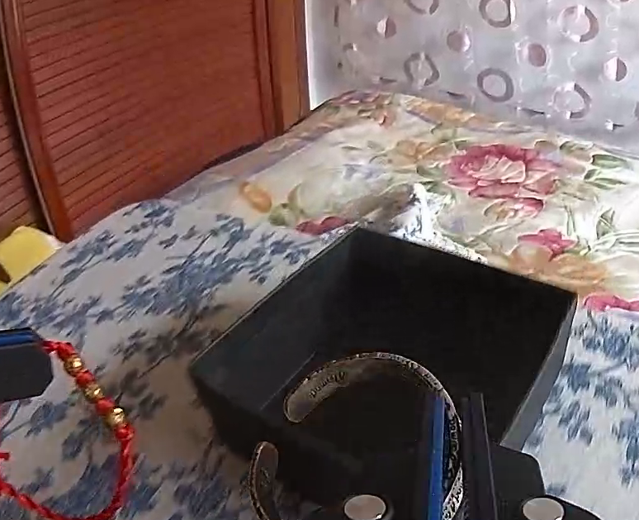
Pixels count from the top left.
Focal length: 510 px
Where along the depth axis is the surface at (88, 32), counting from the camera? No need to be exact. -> 34 in, roughly.
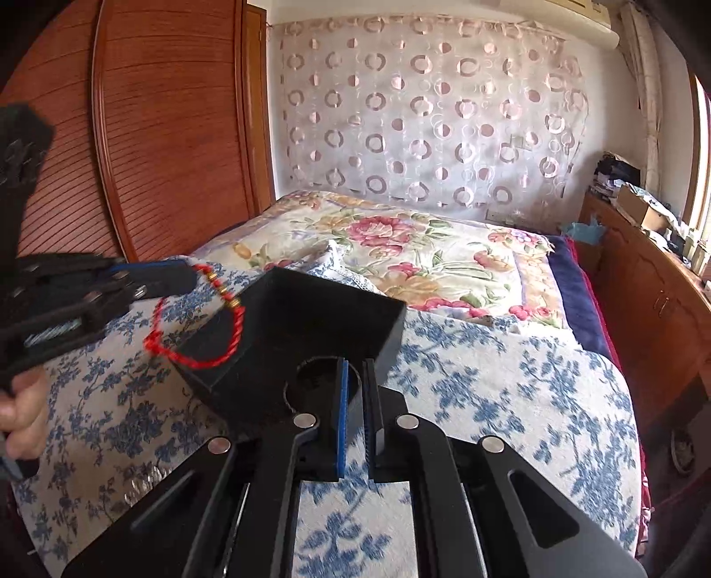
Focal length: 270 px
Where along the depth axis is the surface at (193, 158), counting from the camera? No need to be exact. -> 33 in, roughly.
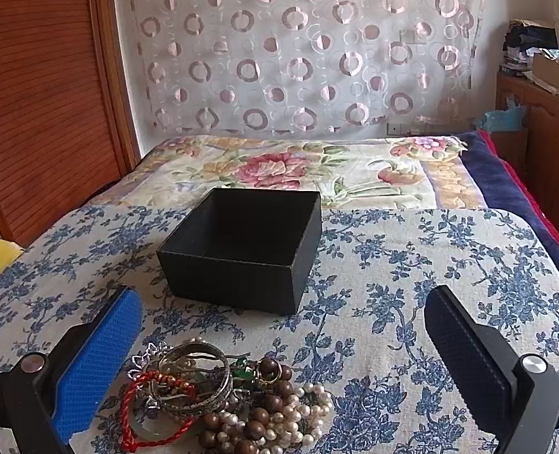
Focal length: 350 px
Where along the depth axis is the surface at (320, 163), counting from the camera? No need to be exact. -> 51 in, roughly.
